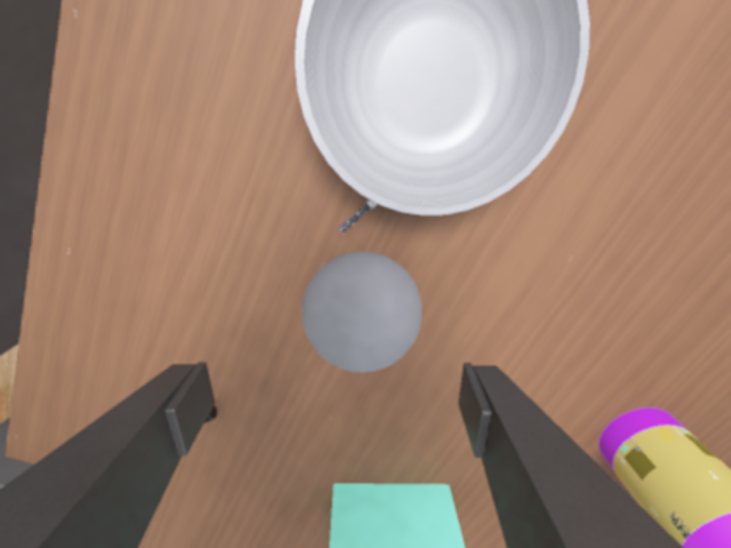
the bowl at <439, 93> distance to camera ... 157 millimeters
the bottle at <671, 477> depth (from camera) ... 197 millimeters
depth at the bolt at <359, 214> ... 176 millimeters
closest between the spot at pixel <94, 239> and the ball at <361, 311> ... The ball at <361, 311>
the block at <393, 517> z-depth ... 236 millimeters
